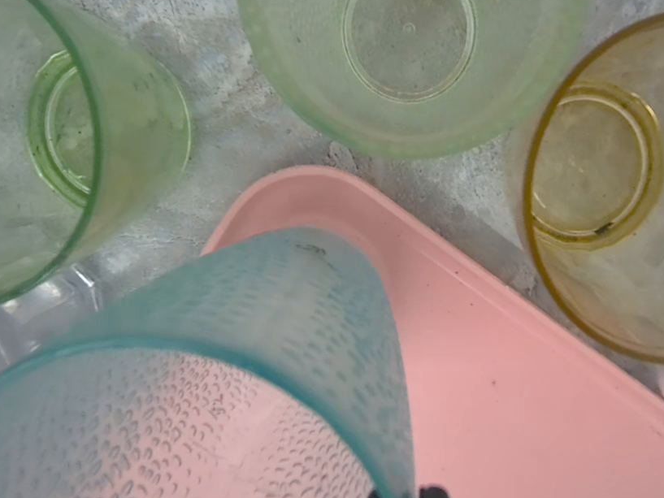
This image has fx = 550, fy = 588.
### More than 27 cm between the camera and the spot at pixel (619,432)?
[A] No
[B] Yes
[A] No

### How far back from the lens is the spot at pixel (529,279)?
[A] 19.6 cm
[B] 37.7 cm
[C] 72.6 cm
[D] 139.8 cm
[A] 19.6 cm

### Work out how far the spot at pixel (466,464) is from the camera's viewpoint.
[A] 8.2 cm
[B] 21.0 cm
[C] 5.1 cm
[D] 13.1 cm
[B] 21.0 cm

